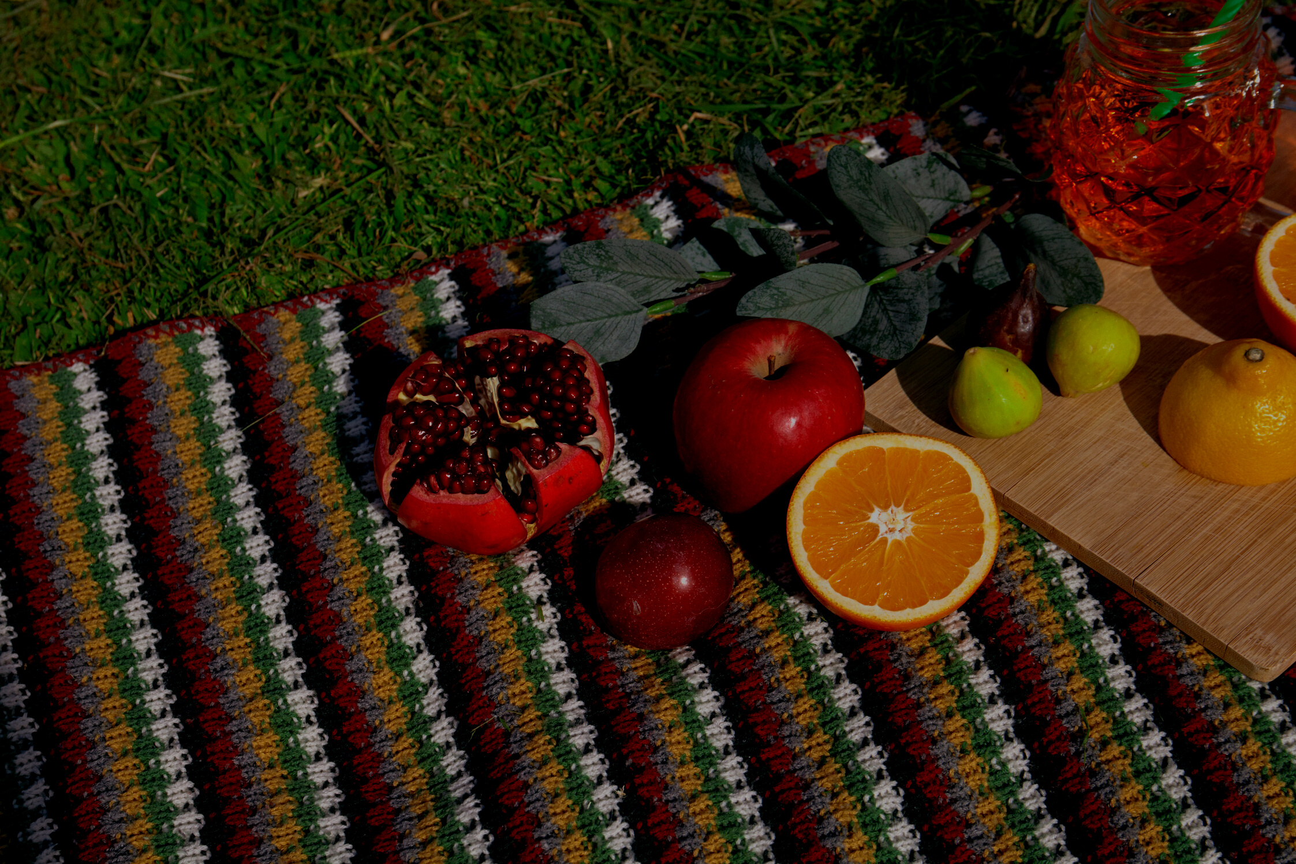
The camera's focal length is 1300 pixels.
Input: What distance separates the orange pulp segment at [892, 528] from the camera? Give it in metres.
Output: About 0.478 metres.
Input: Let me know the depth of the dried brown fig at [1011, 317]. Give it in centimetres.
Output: It's roughly 50.4 centimetres from the lens.
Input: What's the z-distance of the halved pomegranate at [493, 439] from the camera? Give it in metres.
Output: Close to 0.513 metres.
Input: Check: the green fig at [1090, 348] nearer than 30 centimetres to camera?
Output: no
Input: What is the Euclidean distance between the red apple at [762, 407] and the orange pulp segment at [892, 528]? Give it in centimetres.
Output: It comes to 6.5 centimetres.
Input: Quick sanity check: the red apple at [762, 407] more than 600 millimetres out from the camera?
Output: no
